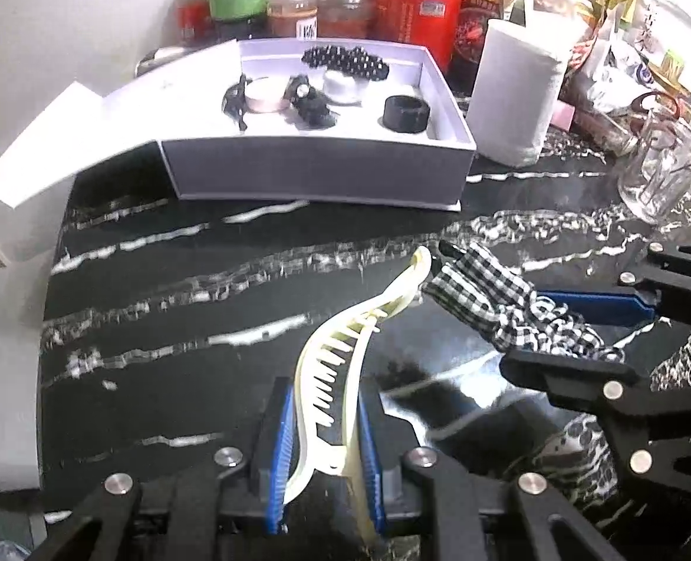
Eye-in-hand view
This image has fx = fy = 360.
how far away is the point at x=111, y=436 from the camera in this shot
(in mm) approx. 160mm
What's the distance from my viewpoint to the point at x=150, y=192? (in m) approx. 0.271m
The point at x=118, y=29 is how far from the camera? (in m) approx. 0.373m
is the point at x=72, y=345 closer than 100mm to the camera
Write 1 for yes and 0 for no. 0
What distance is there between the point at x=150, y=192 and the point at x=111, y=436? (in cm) approx. 20.2cm
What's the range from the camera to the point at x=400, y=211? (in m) approx. 0.269m
